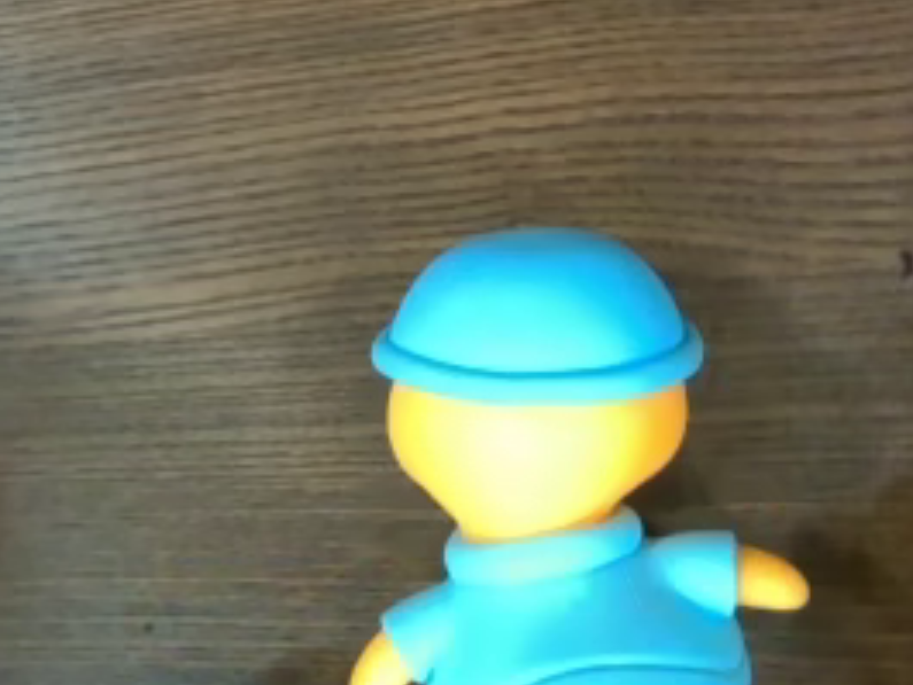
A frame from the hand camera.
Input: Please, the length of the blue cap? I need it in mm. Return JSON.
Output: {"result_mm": 45}
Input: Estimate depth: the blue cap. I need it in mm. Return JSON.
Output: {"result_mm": 172}
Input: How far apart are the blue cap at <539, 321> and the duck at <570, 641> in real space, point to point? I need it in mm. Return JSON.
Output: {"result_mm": 51}
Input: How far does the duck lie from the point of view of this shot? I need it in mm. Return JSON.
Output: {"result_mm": 178}
